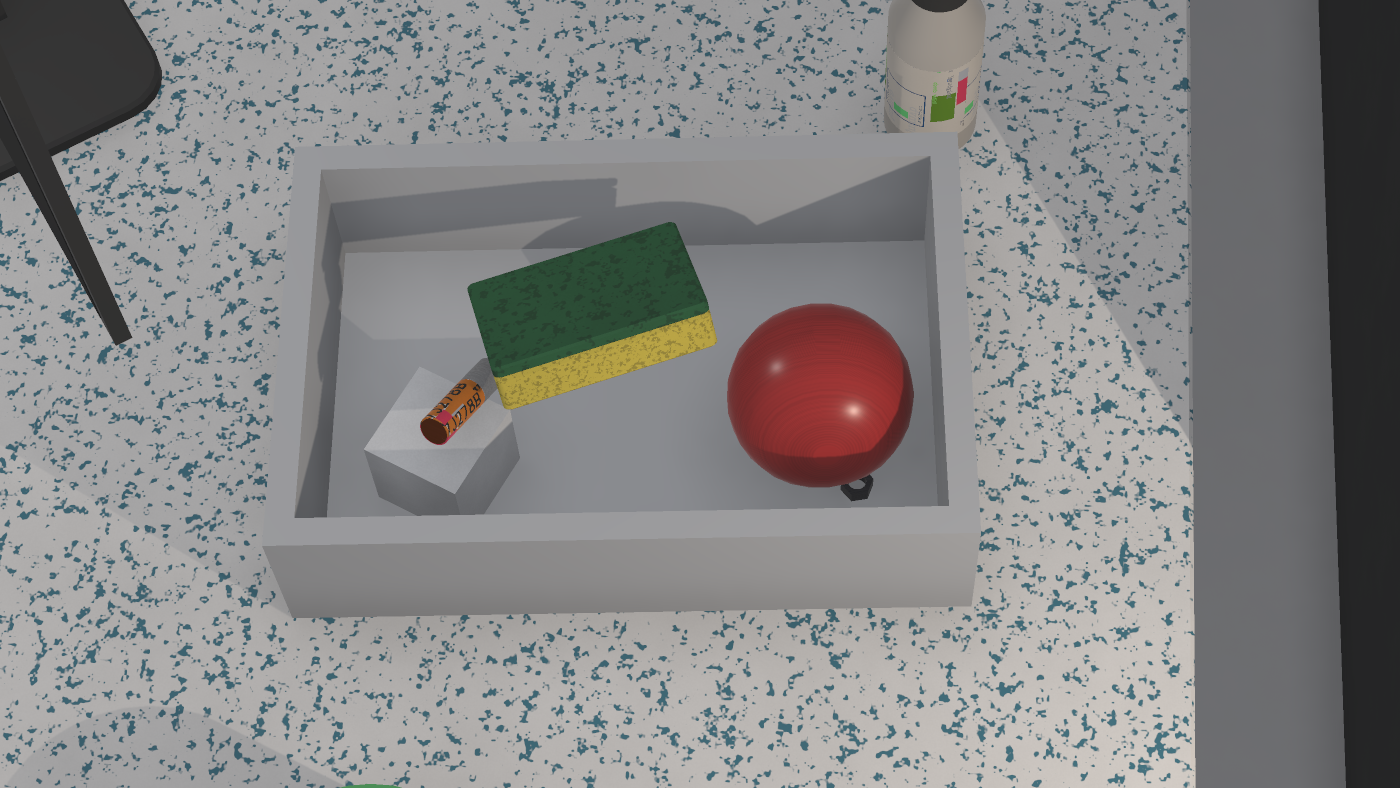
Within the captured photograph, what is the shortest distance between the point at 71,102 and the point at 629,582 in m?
0.390

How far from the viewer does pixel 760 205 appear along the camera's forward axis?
1231 mm

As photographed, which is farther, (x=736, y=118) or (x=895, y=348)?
(x=736, y=118)

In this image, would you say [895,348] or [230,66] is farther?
[230,66]

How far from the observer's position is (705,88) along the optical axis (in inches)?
51.49

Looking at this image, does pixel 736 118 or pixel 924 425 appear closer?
pixel 924 425

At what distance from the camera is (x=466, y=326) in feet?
4.083

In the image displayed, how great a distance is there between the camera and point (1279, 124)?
7.184 ft

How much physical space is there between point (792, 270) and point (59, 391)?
0.346m

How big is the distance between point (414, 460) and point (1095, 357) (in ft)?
1.042

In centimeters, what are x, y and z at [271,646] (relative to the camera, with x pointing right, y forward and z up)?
(-18.9, 117.4, -11.1)

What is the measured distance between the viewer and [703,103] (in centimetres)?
130.4

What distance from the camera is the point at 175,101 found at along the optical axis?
1.315 meters

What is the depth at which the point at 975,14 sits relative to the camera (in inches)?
47.59

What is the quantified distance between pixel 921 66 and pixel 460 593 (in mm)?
320

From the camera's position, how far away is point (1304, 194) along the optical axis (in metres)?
2.157

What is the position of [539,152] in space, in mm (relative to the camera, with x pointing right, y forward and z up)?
(-72, 1203, 109)
